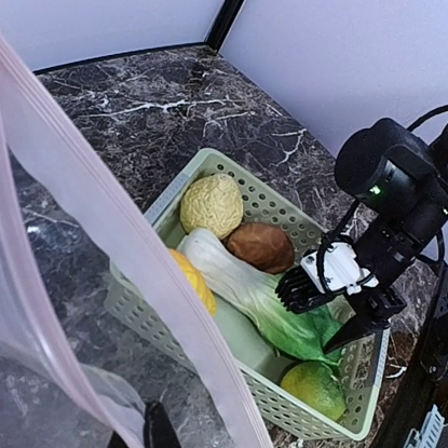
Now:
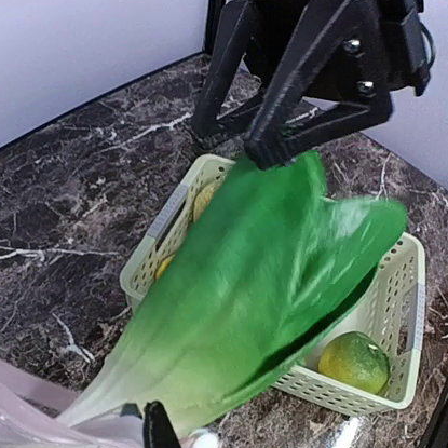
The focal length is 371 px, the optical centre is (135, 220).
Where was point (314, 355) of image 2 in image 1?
[274, 373]
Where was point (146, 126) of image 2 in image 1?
[140, 102]
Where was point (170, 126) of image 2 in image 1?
[163, 108]
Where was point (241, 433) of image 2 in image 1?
[197, 441]
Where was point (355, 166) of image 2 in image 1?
[333, 195]
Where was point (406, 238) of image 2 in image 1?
hidden
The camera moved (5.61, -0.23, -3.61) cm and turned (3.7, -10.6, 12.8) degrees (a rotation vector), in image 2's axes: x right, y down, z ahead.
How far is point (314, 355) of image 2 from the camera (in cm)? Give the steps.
Same point in image 1: (274, 373)
Lens distortion: too large to triangulate
Estimated depth ≈ 34.9 cm
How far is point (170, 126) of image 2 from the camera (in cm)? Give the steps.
Same point in image 1: (163, 108)
Lens distortion: small
Without the rotation = (163, 108) rotated by (-3.7, 10.6, -12.8) degrees = (209, 120)
Shift in x = 209 - 170 = 39 px
Pixels from centre = 209 - 135 = 74 px
Depth = (focal length × move right - pixels from centre × move ahead) / shift = (371 × 5.61 - 74 × (-3.61)) / 39 = (2081.31 - (-267.14)) / 39 = 2348.45 / 39 = 60.2 cm
